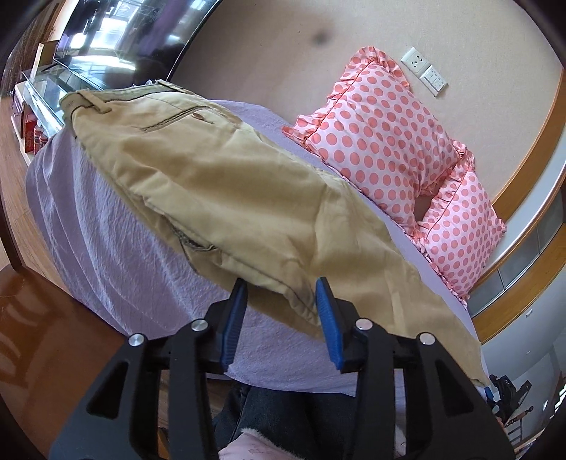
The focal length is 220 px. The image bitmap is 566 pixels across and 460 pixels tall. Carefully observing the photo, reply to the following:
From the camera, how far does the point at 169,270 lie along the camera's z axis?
154 mm

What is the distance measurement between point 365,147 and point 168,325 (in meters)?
0.53

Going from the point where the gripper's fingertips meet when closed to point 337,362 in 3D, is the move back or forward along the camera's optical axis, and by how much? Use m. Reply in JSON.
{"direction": "back", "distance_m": 0.066}

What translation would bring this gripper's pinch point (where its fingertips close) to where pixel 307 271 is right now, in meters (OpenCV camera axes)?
(0.016, -0.009, 0.009)

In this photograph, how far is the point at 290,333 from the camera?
0.17 metres

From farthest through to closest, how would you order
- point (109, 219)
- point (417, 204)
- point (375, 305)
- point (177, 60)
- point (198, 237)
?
1. point (417, 204)
2. point (177, 60)
3. point (375, 305)
4. point (109, 219)
5. point (198, 237)

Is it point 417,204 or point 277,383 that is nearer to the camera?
point 277,383

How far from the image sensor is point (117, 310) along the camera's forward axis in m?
0.19

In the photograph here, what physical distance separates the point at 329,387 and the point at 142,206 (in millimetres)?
305

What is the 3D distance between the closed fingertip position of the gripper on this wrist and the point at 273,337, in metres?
0.08

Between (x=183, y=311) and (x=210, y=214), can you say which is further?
(x=183, y=311)

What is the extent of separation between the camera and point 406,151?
20.40 inches

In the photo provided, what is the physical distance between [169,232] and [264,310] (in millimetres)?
74

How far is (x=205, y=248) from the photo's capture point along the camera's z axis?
0.365 ft

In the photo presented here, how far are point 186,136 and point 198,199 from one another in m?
0.07

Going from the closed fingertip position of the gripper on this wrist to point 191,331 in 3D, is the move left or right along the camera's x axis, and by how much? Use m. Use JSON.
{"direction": "left", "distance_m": 0.034}

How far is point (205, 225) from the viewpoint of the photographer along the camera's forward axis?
0.361ft

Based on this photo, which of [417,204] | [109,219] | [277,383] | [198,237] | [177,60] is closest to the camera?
[198,237]

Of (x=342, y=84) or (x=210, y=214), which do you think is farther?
(x=342, y=84)

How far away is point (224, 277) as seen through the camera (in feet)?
0.39

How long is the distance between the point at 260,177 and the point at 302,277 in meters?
0.09

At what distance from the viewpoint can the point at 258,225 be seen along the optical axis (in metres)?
0.14

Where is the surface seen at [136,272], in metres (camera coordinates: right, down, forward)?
(-0.134, 0.037, 0.163)

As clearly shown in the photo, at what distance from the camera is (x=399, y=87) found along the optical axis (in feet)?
1.53

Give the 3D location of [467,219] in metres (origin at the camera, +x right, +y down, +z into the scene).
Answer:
(0.613, -0.040, 0.524)

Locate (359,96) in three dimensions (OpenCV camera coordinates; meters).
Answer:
(0.208, -0.365, 0.480)

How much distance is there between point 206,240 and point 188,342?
5.7 cm
